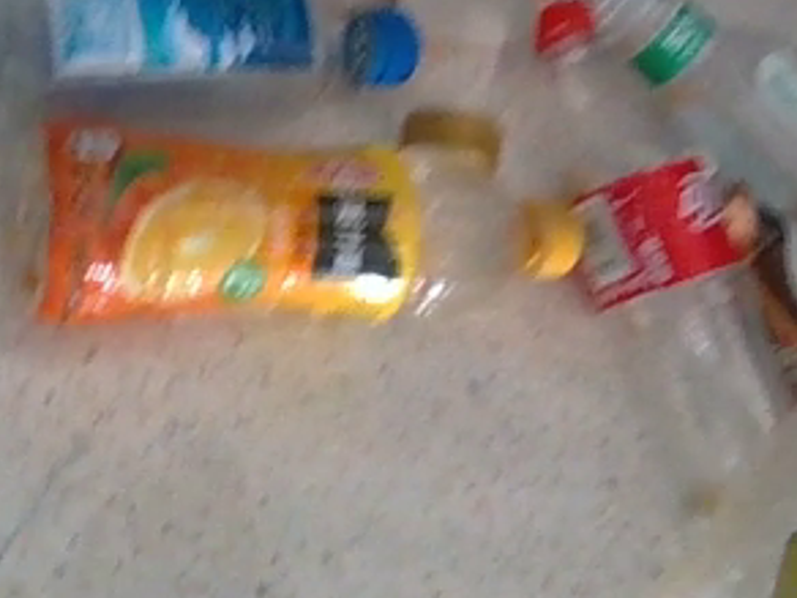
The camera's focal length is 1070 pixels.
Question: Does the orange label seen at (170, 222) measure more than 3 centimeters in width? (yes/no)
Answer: yes

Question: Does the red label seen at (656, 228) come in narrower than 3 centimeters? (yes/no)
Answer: no

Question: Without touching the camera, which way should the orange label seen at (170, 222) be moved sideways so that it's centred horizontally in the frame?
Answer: right

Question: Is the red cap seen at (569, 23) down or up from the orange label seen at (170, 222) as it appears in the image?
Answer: up

